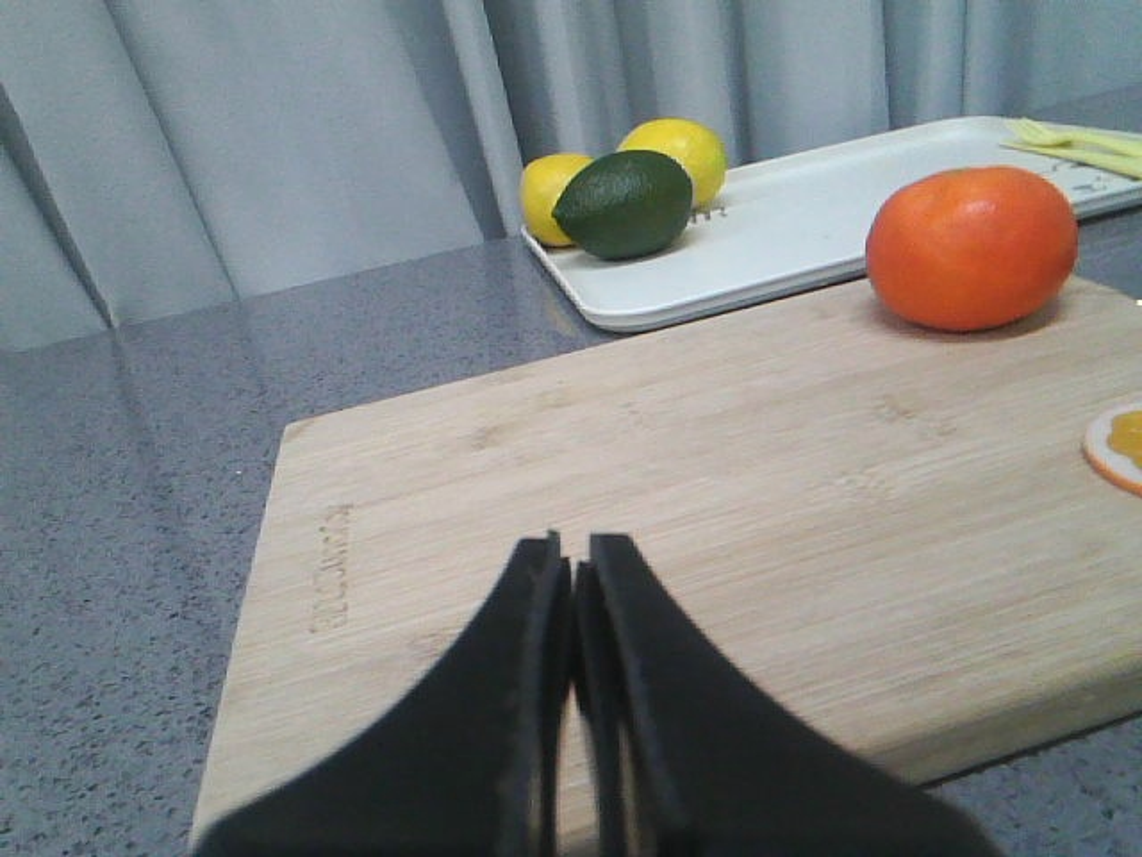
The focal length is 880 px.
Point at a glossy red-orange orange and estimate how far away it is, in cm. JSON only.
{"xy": [969, 249], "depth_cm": 30.7}
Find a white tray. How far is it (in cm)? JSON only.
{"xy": [782, 232], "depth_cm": 54.0}
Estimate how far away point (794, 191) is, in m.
0.63
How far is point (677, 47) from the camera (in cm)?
67.9
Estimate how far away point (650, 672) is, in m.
0.08
